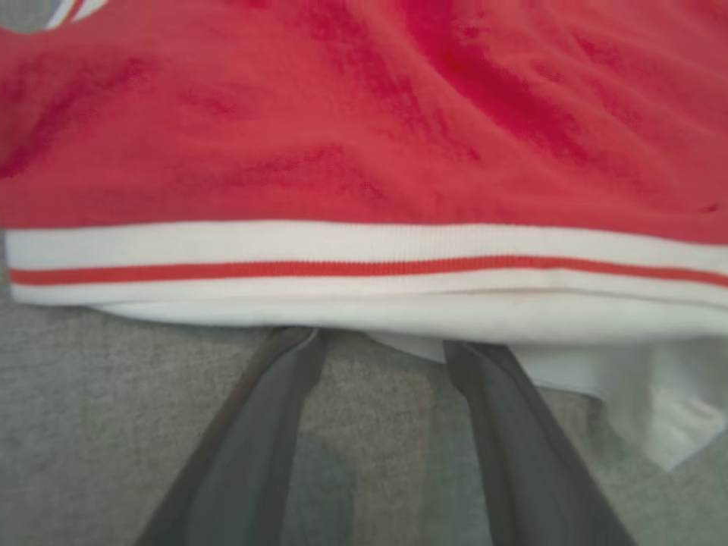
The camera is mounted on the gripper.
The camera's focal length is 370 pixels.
distance from camera to point (685, 357), in m?
Answer:
0.078 m
Next, the distance between point (630, 497) and point (544, 415). Answer in m.
Answer:
0.059 m
Estimate depth: point (630, 497). Answer in m.
Answer:
0.096 m
Any idea how far point (685, 357) is from point (426, 377), in m?
Answer:
0.057 m
Distance of point (426, 377) from the lens, in m?
Answer:
0.092 m
Distance of point (544, 415) from the lens, in m?
Answer:
0.066 m
How far back is point (694, 23) relative to point (363, 498), as seen by the camera, in m?
Answer:
0.088 m
How much distance separates the camera from point (118, 214), in m?
Answer:
0.083 m
